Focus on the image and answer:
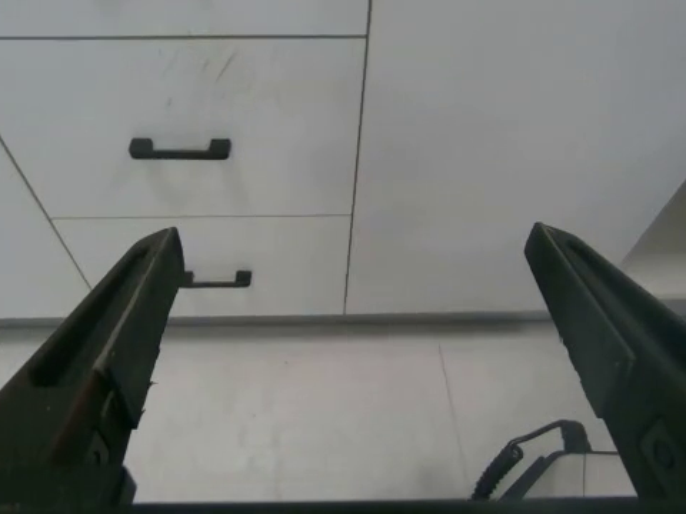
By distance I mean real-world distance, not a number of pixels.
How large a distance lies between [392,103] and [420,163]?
8.5 cm

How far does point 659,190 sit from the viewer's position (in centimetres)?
57.6

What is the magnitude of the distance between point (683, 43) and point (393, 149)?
278mm

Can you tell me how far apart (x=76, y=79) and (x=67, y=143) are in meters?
0.078

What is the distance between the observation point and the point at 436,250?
0.632m

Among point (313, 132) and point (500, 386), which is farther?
point (500, 386)

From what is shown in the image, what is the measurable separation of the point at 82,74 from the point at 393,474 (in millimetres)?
647

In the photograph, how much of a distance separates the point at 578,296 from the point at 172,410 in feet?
2.423

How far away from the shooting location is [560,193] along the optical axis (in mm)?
568

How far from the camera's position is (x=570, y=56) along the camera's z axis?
43.4 cm

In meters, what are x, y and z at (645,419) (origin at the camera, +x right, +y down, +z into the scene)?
(0.054, 0.029, 0.084)

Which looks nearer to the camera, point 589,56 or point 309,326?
point 589,56

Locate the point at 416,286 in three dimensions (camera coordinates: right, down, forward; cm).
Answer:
(10.6, 4.3, 69.2)

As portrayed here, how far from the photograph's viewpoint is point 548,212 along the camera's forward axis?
59.0cm

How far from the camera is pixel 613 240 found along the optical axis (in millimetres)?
644

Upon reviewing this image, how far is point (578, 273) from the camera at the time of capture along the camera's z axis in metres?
0.107

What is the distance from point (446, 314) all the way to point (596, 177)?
1.162 feet

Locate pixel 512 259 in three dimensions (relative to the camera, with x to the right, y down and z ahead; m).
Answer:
(0.234, 0.003, 0.657)

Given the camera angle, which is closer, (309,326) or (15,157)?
(15,157)

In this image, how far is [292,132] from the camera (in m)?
0.471

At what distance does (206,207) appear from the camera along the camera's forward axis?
54.1 cm
